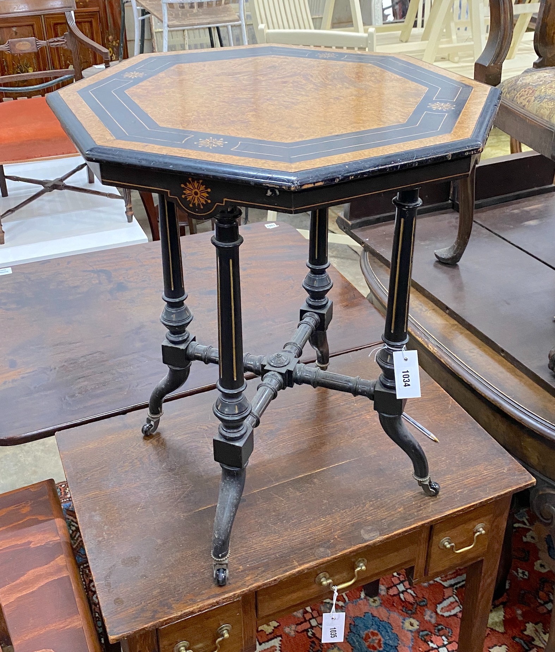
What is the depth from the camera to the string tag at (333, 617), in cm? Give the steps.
Edges: (335, 585), (332, 643)
Real size parallel to the image plane ~ 10.8 cm
Size in pixels = sqrt((335 - 332)**2 + (643 - 585)**2) = 58 px
Focal length ~ 650 px
Depth = focal length * real size / size in pixels = 650 * 10.8 / 58 = 121.0 cm
